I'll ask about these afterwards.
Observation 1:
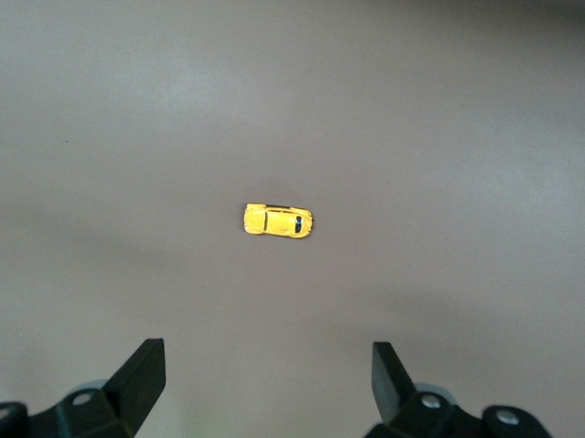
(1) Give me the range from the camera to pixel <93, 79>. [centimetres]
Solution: 55
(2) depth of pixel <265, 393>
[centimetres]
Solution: 61
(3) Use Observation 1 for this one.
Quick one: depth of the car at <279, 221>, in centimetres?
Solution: 53
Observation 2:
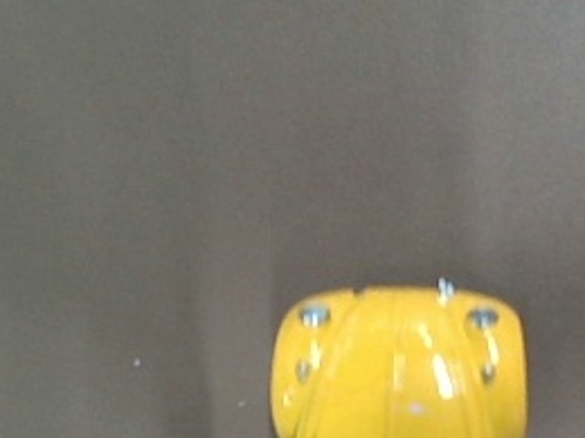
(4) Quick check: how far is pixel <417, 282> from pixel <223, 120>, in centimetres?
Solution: 5
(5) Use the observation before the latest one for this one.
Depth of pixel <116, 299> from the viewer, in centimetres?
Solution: 60
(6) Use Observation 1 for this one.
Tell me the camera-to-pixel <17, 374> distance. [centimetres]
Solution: 64
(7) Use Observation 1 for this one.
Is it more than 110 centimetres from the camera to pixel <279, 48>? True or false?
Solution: False.
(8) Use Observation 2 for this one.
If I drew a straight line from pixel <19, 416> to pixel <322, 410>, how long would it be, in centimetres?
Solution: 8
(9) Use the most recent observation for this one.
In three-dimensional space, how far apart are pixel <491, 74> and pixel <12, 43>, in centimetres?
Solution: 10
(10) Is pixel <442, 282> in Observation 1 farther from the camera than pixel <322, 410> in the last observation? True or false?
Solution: True.
